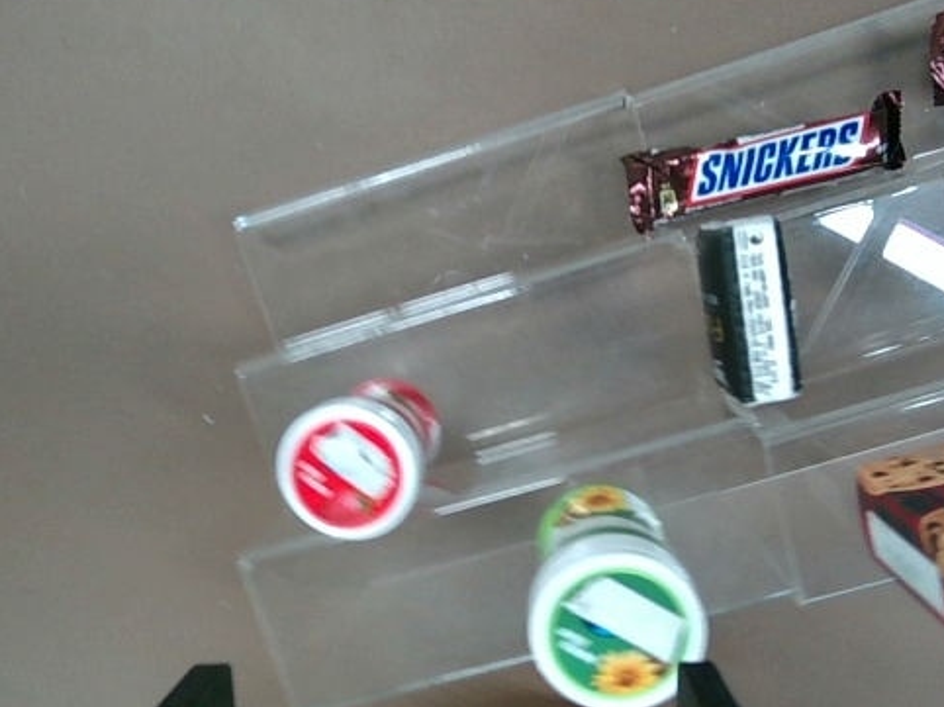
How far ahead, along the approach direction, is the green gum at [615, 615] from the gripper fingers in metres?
Around 0.077 m.

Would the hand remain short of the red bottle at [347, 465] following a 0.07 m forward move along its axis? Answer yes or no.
Yes.

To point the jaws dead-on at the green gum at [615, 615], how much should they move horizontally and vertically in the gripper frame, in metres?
0.043 m to the right / 0.020 m down.

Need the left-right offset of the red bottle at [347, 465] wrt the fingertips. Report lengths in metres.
0.053 m to the left.

